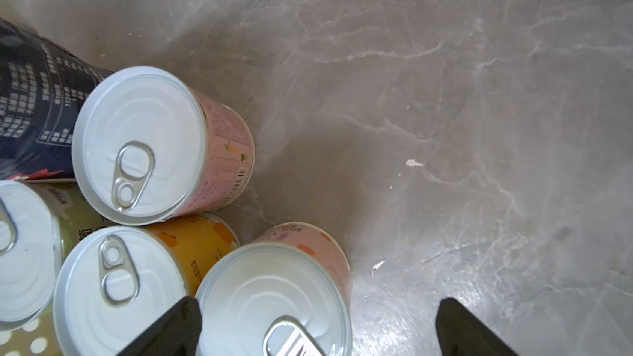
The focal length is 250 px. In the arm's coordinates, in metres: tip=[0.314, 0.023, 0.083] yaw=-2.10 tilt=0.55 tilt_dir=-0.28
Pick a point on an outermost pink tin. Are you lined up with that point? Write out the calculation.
Outermost pink tin: pixel (273, 291)
Where the gripper would land: (321, 291)
Gap right in the picture ≈ -0.022 m
Gap up in the picture ≈ -0.001 m
Picture right, in the arm's axes = (cos(yaw), sin(yaw)) = (cos(-2.10), sin(-2.10)) = (-0.505, -0.863)
Picture up, in the arm's axes = (-sin(yaw), cos(yaw)) = (0.863, -0.505)
Move = gap right * picture right + gap up * picture up = -0.022 * (-0.505, -0.863) + (-0.001) * (0.863, -0.505) = (0.010, 0.019) m
Target = tip + move = (0.314, 0.023) + (0.010, 0.019) = (0.324, 0.042) m
Length of the move = sqrt(0.010^2 + 0.019^2) = 0.021 m
Lined up (within 0.02 m)? 0.021 >= 0.02, so no
